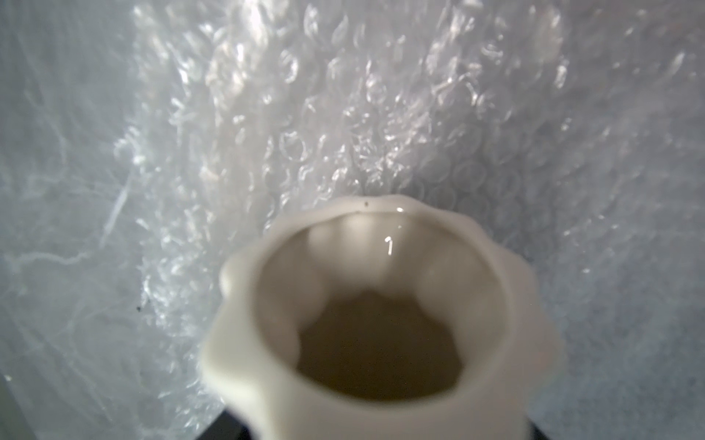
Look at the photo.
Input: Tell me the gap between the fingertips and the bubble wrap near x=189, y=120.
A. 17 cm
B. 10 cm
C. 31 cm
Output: B
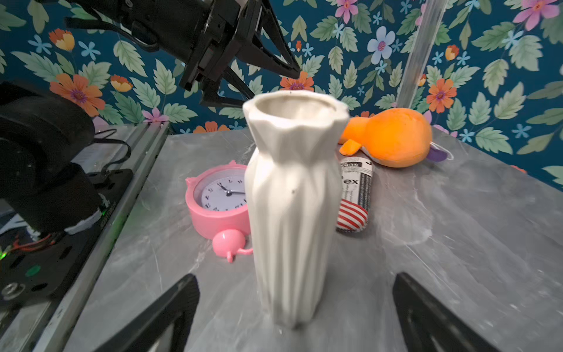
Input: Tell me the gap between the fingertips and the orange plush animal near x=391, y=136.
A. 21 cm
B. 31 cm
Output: B
